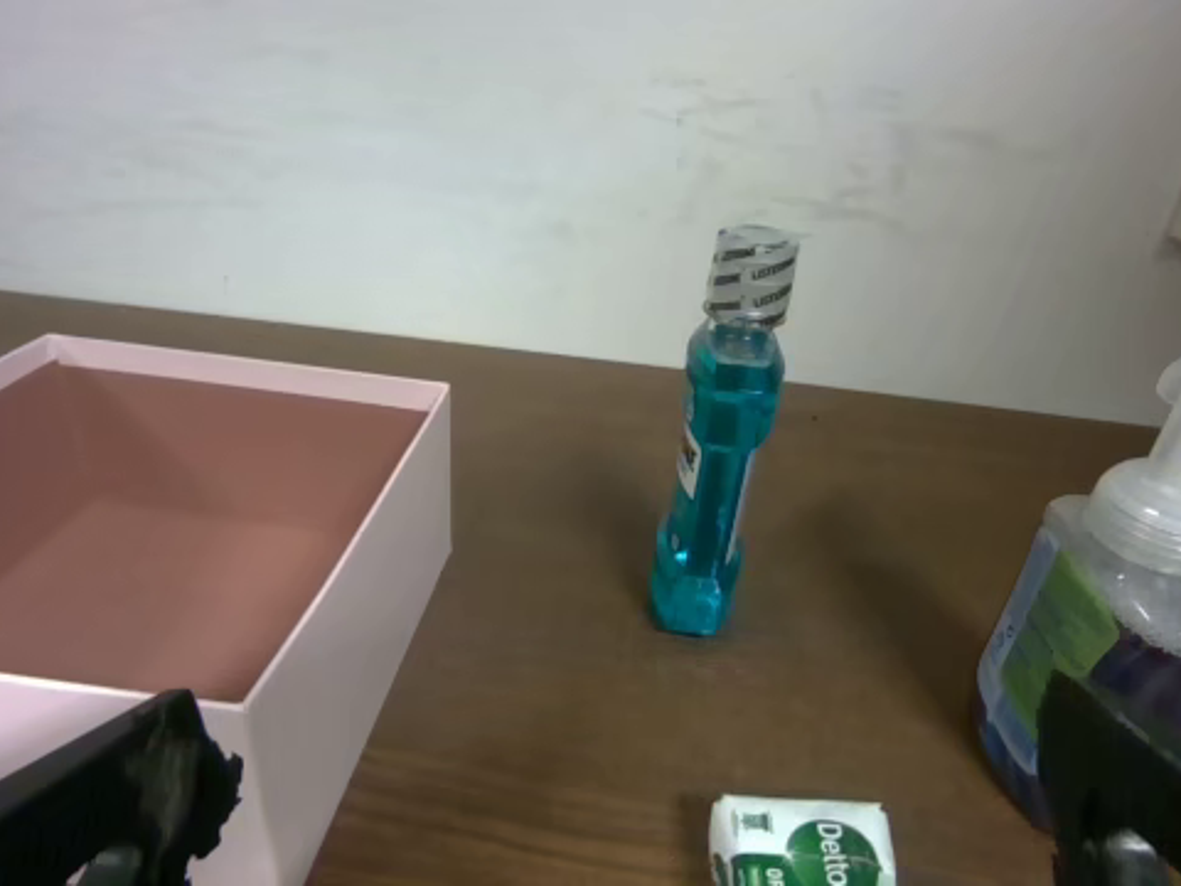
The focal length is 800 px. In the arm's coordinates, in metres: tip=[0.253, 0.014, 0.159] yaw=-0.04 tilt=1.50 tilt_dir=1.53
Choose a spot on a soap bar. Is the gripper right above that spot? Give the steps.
Soap bar: pixel (781, 840)
Spot straight below the gripper: below the image
Error right in the image: about 0.069 m
Error up in the image: about 0.087 m
Image right, in the arm's axes = (cos(yaw), sin(yaw)) = (cos(-0.04), sin(-0.04)) = (0.999, -0.040)
Image up, in the arm's axes = (-sin(yaw), cos(yaw)) = (0.040, 0.999)
Move = error right * image right + error up * image up = 0.069 * (0.999, -0.040) + 0.087 * (0.040, 0.999) = (0.072, 0.084) m
Goal = tip + move = (0.253, 0.014) + (0.072, 0.084) = (0.325, 0.098) m
Distance to move = sqrt(0.072^2 + 0.084^2) = 0.111 m
Lined up (within 0.02 m)? 0.111 >= 0.02, so no
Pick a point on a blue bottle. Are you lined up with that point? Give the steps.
Blue bottle: pixel (731, 353)
Spot straight below the gripper: below the image
Error right in the image: about 0.054 m
Error up in the image: about 0.212 m
Image right, in the arm's axes = (cos(yaw), sin(yaw)) = (cos(-0.04), sin(-0.04)) = (0.999, -0.040)
Image up, in the arm's axes = (-sin(yaw), cos(yaw)) = (0.040, 0.999)
Move = error right * image right + error up * image up = 0.054 * (0.999, -0.040) + 0.212 * (0.040, 0.999) = (0.062, 0.210) m
Goal = tip + move = (0.253, 0.014) + (0.062, 0.210) = (0.315, 0.224) m
Distance to move = sqrt(0.062^2 + 0.210^2) = 0.219 m
Lined up (within 0.02 m)? 0.219 >= 0.02, so no
